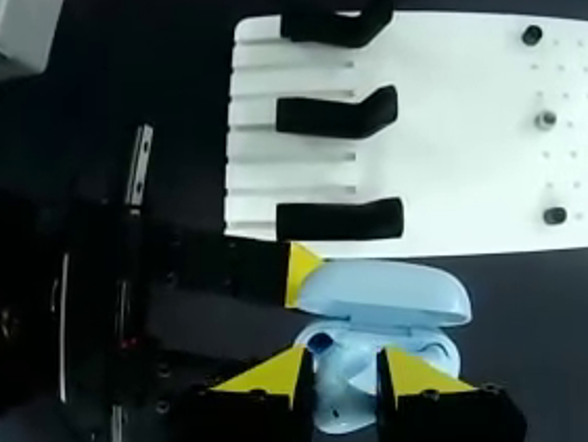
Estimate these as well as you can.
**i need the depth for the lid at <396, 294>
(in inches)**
The depth is 4.5in.

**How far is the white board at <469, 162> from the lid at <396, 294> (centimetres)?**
Somewhere around 16.5cm.

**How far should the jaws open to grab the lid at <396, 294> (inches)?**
My estimate is 0.7in.

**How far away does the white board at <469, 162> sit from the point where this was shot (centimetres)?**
The camera is 26.3cm from the white board at <469, 162>.

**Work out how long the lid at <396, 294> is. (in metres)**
Around 0.046m, longest side.

